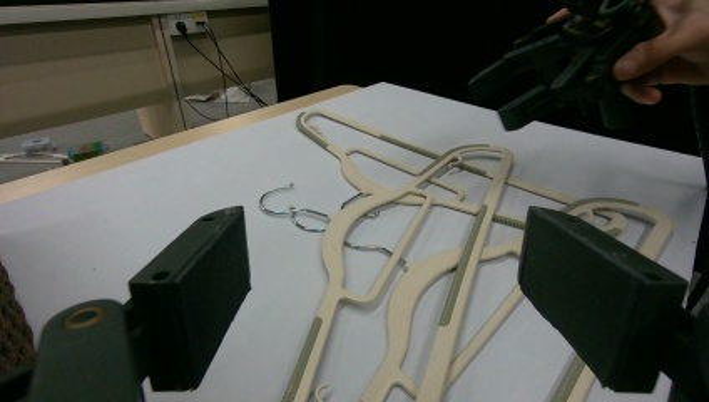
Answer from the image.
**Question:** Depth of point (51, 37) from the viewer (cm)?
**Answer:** about 123.7 centimeters

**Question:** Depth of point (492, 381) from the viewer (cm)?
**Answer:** about 20.6 centimeters

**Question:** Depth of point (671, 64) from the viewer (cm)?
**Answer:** about 29.8 centimeters

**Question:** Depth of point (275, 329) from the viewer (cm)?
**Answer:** about 23.3 centimeters

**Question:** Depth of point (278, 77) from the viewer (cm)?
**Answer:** about 156.8 centimeters

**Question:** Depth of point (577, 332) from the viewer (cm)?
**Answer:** about 7.8 centimeters

